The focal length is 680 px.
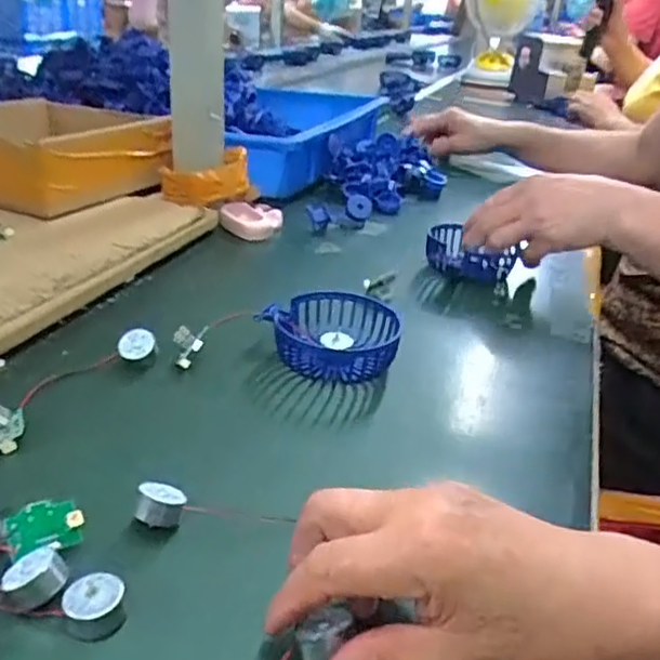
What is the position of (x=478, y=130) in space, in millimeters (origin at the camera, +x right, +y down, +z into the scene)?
(216, -289, 985)

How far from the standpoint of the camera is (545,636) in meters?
0.24

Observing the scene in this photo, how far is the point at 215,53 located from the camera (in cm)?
66.0

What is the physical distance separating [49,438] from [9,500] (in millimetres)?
54

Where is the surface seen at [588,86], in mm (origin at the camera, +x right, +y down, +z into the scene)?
(519, -490, 1367)

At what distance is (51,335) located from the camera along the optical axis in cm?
48.7

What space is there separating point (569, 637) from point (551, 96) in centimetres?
133.7

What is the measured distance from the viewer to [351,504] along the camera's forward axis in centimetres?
27.9

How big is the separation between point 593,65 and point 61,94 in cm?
112.9

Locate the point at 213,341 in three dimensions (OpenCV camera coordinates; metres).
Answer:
(-0.081, 0.008, 0.476)

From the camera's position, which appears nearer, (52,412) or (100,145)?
(52,412)

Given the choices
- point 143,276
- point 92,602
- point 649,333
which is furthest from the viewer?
point 649,333

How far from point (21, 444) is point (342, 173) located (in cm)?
54.5

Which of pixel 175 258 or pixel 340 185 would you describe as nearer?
pixel 175 258

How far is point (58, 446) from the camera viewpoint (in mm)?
395

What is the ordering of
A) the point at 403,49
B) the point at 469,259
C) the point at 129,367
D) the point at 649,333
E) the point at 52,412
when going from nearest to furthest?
the point at 52,412
the point at 129,367
the point at 469,259
the point at 649,333
the point at 403,49

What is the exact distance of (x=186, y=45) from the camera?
65.3 cm

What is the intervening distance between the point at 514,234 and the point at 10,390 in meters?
0.44

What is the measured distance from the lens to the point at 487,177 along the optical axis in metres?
1.03

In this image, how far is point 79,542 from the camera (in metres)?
0.32

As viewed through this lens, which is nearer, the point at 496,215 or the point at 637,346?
the point at 496,215

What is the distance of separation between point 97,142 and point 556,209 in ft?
1.38

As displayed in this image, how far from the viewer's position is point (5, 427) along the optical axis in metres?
0.38
